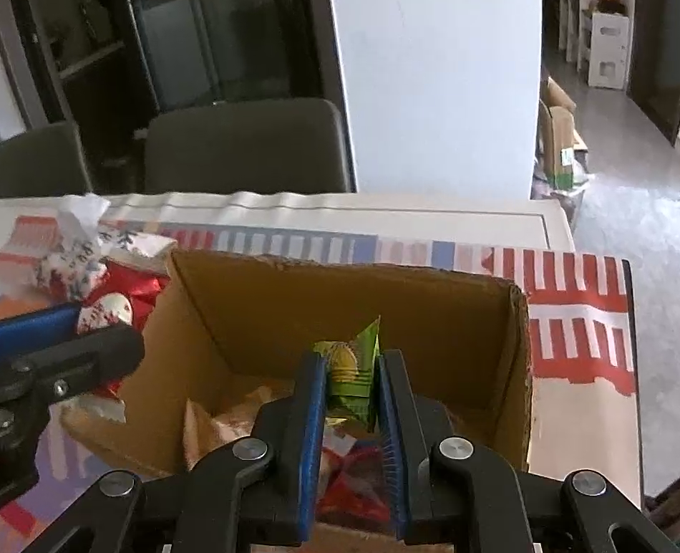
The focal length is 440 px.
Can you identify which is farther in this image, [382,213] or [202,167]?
[202,167]

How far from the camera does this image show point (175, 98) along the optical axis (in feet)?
5.049

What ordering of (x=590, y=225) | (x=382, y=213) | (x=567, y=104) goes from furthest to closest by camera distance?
(x=590, y=225)
(x=567, y=104)
(x=382, y=213)

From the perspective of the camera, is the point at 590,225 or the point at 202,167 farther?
the point at 590,225

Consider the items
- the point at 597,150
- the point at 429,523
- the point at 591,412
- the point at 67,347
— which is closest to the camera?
the point at 429,523

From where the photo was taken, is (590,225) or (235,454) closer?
(235,454)

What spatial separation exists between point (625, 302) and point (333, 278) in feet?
1.085

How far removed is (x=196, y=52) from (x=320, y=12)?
54.4 centimetres

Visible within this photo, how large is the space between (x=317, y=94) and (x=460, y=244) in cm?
109.4

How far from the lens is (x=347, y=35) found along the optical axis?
1.138 meters

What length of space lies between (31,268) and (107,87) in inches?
80.55

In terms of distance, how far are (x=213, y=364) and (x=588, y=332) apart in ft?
1.117

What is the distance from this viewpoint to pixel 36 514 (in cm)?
29.0

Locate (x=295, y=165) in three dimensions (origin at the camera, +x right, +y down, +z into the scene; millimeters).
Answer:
(-68, -166, 649)

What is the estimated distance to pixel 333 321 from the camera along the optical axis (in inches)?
11.46

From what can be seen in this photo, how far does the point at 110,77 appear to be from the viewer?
6.934ft

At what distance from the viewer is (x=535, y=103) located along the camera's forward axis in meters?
1.153

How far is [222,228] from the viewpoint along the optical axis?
0.554 metres

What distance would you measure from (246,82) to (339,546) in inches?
60.39

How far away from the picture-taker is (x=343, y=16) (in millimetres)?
1100

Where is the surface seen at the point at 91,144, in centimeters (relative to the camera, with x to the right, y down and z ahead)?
(-137.7, -70.1, 207.6)

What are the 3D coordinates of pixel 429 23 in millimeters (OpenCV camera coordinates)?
(247, -697, 1066)

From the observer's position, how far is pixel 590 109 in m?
2.441
